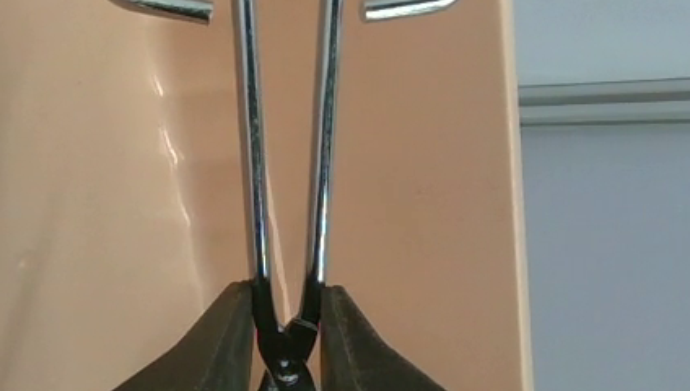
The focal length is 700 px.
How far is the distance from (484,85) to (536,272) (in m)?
0.387

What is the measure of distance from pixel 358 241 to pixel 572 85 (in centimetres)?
34.6

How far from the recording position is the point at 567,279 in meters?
0.584

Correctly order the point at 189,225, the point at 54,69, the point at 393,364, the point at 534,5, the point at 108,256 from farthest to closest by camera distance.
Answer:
1. the point at 534,5
2. the point at 189,225
3. the point at 108,256
4. the point at 54,69
5. the point at 393,364

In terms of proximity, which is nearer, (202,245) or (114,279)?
(114,279)

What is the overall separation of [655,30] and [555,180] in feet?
0.588

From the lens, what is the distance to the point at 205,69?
0.309 meters

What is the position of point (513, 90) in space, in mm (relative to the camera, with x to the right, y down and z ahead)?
(57, -36, 243)

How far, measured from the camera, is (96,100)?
0.268 metres

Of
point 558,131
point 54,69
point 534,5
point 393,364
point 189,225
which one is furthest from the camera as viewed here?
point 558,131

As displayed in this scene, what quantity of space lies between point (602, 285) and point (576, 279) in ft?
0.069

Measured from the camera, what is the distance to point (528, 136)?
25.46 inches

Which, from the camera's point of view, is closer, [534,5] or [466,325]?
[466,325]

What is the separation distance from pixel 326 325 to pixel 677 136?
1.759 feet

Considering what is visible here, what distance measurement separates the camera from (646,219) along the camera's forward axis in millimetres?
571

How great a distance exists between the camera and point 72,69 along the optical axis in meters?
0.257

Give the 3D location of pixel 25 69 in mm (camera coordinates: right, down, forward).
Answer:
(-113, -45, 240)

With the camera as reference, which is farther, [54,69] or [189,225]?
[189,225]

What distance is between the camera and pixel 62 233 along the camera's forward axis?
25.6cm

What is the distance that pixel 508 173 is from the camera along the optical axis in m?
0.246

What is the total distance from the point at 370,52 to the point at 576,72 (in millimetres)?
327

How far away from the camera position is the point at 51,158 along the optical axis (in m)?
0.250

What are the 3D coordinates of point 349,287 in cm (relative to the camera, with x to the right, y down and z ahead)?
(0.1, 3.7, 28.1)
